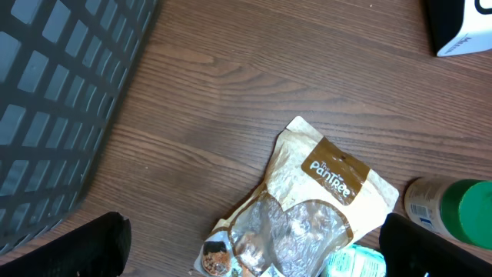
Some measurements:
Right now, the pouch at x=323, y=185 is 8.3 inches from the gripper tips.
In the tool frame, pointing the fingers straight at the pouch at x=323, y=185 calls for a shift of 3.5 inches to the right and 3.9 inches down.
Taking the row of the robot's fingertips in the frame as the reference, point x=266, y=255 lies below it.
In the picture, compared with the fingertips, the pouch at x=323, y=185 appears higher.
